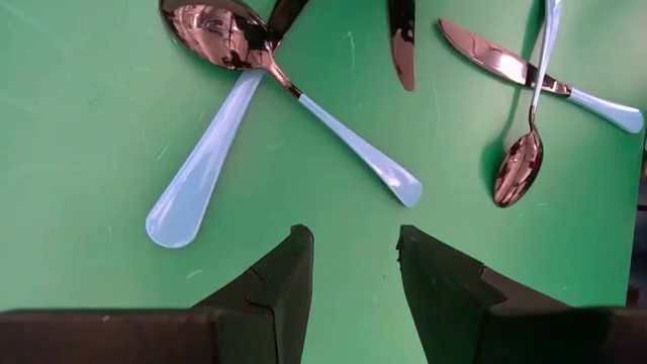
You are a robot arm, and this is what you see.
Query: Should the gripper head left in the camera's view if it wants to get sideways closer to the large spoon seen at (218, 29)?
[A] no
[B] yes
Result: [B] yes
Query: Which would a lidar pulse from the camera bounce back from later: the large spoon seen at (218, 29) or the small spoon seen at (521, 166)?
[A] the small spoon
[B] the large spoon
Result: [A] the small spoon
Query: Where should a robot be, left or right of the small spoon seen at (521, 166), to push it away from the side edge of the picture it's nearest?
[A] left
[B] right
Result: [B] right
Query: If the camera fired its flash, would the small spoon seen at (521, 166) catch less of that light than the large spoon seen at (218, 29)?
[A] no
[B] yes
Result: [B] yes
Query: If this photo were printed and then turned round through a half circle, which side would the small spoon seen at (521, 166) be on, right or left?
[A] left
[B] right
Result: [A] left
